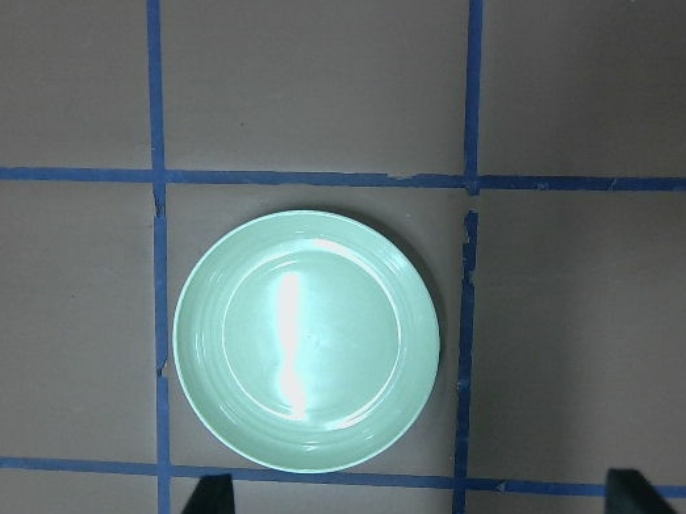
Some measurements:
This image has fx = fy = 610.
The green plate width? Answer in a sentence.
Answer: My estimate is 8.2in.
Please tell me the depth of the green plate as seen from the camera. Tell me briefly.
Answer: Close to 19.0in.
